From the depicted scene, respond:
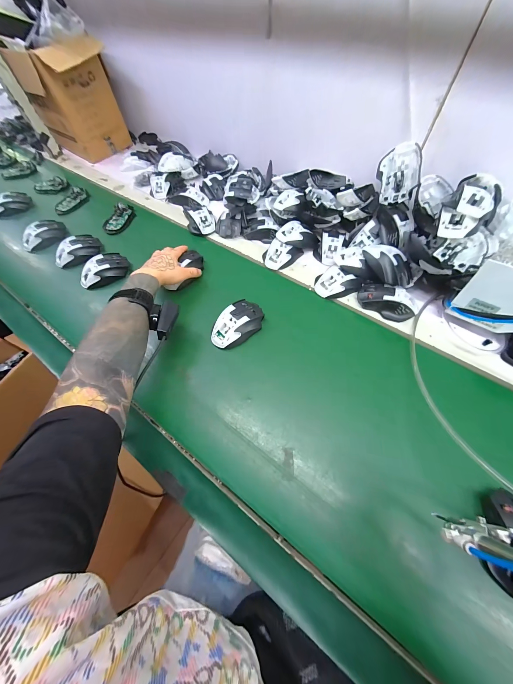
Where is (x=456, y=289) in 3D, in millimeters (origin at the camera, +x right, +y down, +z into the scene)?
(361, -94, 438)

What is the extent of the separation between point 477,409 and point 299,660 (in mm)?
492

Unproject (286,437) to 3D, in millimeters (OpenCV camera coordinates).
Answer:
(49, 155, 394)

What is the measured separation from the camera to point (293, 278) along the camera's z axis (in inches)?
21.77

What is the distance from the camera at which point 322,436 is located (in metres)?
0.39

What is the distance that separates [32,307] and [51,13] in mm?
747

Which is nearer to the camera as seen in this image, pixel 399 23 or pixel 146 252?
pixel 399 23

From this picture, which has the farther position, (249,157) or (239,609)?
(249,157)

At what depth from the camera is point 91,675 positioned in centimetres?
12.6

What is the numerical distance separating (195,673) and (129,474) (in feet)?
1.19

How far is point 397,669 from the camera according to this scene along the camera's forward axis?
0.26m

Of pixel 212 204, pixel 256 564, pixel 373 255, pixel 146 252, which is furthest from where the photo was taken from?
pixel 212 204

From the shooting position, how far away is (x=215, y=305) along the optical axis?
53.6cm

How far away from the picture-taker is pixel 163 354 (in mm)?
490

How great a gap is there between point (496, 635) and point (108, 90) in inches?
57.35

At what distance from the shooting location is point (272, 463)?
0.37 metres

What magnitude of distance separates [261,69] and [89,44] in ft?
1.90

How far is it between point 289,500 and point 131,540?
1.306ft

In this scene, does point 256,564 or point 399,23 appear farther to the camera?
point 399,23

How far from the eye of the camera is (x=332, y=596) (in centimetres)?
29.6

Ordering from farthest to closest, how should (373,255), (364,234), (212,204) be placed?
(212,204), (364,234), (373,255)

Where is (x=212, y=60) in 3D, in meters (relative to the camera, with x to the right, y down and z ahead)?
(-0.110, -0.707, 0.608)

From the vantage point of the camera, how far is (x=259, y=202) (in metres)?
0.64
